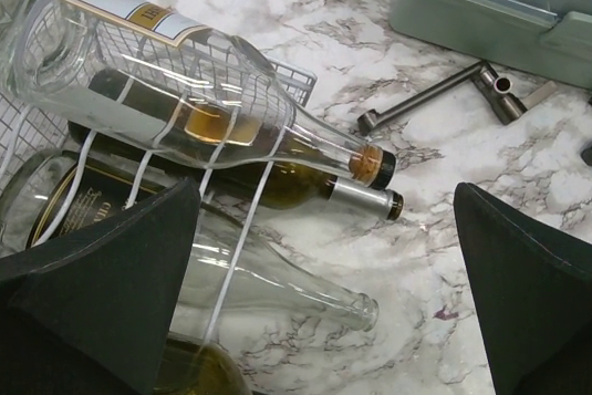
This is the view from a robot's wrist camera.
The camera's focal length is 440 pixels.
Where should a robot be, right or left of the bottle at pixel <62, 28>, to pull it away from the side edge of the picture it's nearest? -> Right.
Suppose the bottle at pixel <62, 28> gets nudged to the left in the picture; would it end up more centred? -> No.
